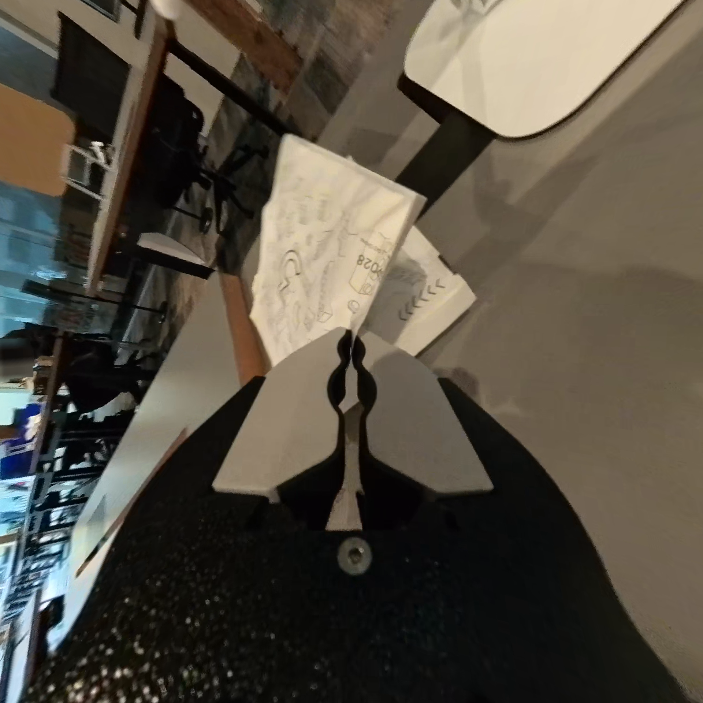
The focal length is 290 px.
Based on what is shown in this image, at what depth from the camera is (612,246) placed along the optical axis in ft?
0.443

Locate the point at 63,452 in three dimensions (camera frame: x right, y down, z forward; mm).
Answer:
(-3136, 1103, 3212)

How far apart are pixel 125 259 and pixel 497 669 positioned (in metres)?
1.980

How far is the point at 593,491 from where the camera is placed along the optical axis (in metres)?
0.128

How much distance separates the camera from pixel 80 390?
2667 mm

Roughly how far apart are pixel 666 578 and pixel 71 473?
5.087m

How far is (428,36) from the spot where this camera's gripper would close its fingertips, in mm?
249

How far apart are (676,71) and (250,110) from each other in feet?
5.807

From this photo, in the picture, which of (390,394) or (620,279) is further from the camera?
(620,279)

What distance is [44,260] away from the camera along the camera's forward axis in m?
3.496

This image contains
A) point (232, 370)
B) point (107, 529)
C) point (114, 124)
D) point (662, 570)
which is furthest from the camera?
point (114, 124)

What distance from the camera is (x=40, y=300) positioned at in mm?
3822

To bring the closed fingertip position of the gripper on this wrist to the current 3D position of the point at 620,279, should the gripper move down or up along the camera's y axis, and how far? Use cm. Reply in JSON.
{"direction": "up", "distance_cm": 2.3}

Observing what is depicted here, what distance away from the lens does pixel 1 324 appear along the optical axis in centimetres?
380.2

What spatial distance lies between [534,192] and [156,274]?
454.1cm

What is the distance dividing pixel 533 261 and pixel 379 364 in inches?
4.53

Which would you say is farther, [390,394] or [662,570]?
[662,570]

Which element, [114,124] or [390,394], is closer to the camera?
[390,394]

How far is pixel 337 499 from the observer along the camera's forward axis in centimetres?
22.9

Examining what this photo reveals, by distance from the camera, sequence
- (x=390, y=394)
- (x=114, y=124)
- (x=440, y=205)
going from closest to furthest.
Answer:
(x=390, y=394) < (x=440, y=205) < (x=114, y=124)

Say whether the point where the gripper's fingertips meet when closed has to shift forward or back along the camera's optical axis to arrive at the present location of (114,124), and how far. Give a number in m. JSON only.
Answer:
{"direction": "forward", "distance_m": 1.617}

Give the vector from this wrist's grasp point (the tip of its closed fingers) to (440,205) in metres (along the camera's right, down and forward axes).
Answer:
(0.061, -0.090, 0.057)

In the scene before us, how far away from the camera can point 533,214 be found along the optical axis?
16.0 centimetres

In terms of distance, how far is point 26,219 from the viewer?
3133 millimetres

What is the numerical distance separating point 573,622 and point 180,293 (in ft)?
11.215

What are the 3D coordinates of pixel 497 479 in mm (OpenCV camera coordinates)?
(33, 29, 66)

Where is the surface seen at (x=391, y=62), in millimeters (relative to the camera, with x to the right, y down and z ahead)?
(35, -250, 255)
